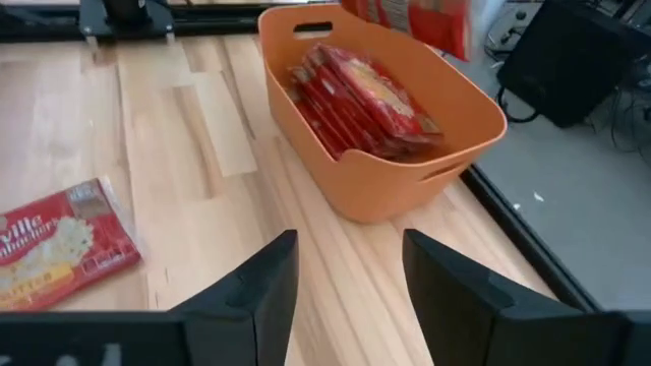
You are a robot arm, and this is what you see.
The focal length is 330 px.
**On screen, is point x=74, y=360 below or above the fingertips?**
Below

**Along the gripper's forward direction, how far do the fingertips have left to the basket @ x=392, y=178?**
0.170 m

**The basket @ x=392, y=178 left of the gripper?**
No

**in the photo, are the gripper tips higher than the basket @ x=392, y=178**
No

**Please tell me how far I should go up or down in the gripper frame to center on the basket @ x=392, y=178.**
Down 0.038 m

